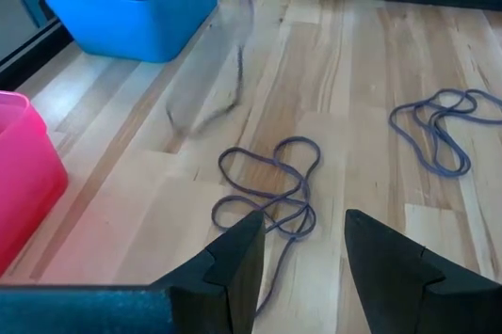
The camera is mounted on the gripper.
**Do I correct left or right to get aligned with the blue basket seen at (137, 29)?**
Hmm, left.

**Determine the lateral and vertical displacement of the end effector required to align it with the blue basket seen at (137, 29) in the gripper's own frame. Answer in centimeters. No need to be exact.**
Move the gripper 15 cm to the left and 8 cm up.

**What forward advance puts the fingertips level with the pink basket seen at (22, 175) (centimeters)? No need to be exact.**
That'd be 7 cm.

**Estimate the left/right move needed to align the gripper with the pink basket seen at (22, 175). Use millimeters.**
About 167 mm to the left.

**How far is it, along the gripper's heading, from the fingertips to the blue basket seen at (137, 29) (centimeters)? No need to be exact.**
22 cm or so.

